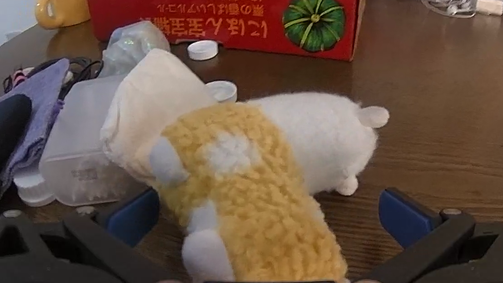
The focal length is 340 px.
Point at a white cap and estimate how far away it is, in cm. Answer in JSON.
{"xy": [201, 50], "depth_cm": 33.3}
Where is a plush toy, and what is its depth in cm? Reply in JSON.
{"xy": [226, 172], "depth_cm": 12.4}
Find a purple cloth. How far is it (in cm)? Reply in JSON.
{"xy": [42, 88], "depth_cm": 24.0}
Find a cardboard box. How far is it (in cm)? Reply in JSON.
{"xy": [277, 2], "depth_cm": 30.4}
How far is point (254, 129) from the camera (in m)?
0.141
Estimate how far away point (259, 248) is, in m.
0.100
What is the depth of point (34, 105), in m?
0.225
